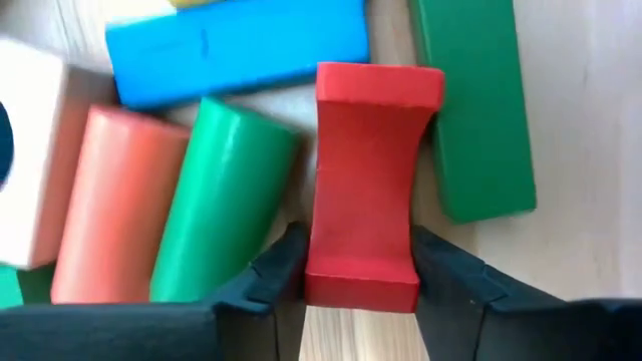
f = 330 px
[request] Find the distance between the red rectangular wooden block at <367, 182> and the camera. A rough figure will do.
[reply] roughly 94 millimetres
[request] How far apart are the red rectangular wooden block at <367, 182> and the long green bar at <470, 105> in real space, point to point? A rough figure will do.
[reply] roughly 35 millimetres
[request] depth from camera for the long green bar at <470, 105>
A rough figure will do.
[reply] roughly 89 millimetres
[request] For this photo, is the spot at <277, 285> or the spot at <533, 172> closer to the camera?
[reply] the spot at <277, 285>
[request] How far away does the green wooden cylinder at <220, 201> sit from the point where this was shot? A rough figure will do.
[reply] roughly 85 millimetres
